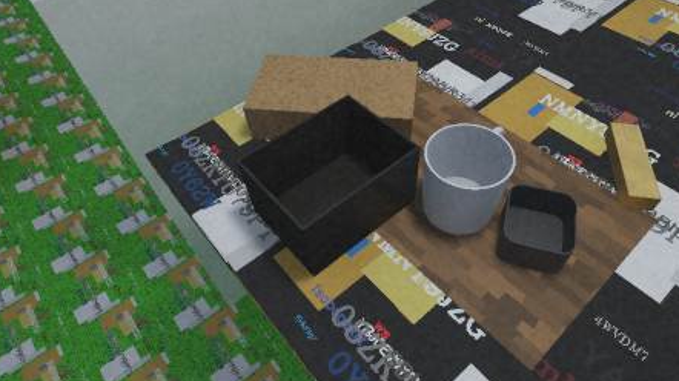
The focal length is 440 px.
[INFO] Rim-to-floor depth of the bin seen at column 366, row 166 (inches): 3.6
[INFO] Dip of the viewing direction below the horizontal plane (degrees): 52
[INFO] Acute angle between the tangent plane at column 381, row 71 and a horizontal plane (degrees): 0
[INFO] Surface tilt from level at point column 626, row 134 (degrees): 0
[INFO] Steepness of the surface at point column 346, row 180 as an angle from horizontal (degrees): 0
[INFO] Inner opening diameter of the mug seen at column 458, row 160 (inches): 3.5
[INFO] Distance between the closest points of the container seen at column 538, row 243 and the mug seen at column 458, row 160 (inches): 0.3
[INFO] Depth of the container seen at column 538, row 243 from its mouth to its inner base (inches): 1.6
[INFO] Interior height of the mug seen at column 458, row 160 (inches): 3.3
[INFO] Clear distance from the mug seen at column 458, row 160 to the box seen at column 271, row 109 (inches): 2.4
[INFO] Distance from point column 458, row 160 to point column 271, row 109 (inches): 9.8
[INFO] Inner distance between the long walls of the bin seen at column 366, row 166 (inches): 4.5
